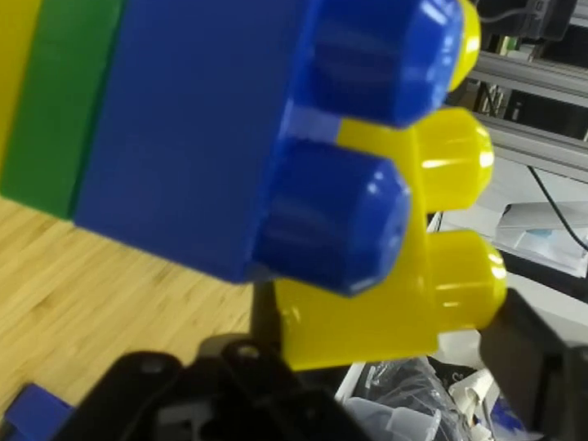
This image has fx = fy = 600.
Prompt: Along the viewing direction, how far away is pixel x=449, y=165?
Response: 13.7 cm

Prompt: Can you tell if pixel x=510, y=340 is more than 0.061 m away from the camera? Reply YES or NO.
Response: YES

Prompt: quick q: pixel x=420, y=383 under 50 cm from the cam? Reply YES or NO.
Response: NO

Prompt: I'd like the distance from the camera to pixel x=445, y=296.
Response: 13.7 cm

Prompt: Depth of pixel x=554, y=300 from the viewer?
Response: 178.6 cm

